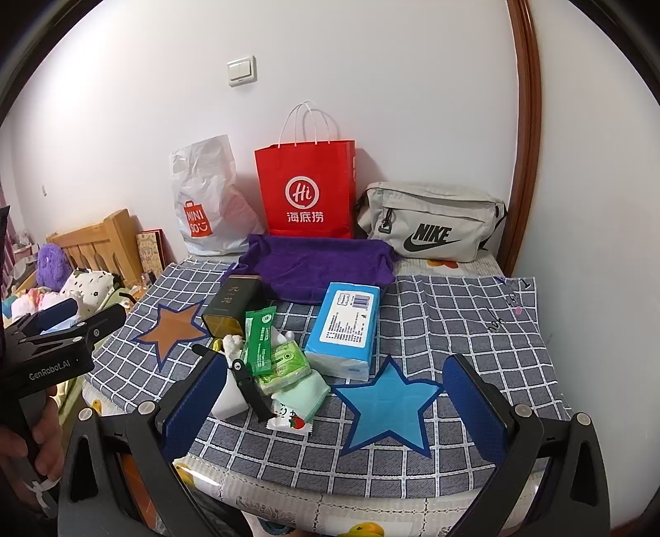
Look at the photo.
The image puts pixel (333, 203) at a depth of 595 millimetres.
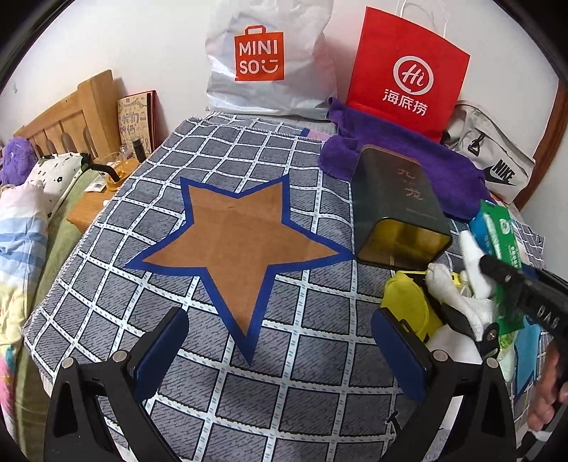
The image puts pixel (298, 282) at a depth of 173 millimetres.
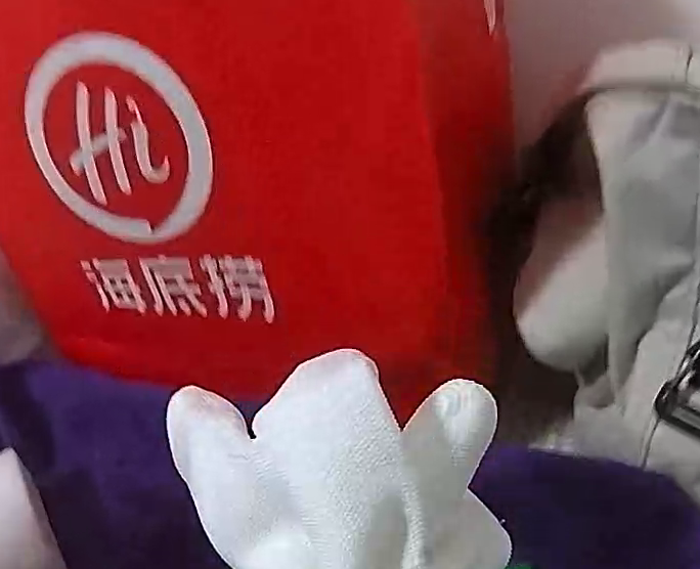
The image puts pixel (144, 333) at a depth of 273 millimetres.
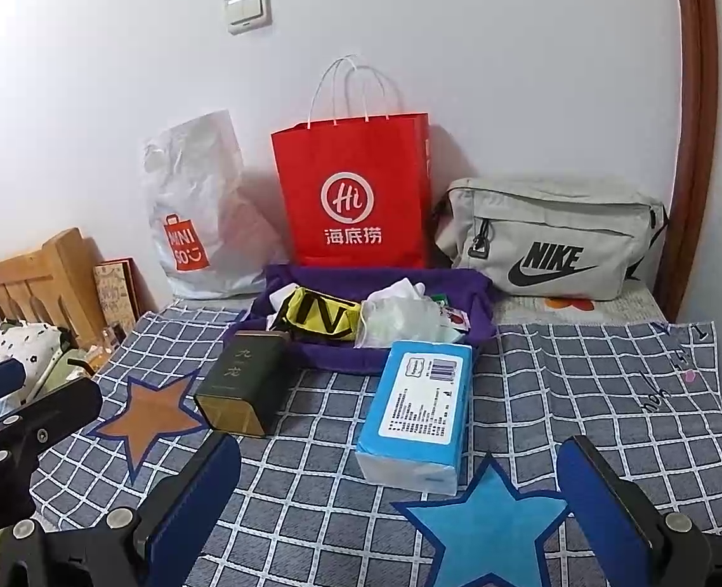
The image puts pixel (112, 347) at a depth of 882 millimetres.
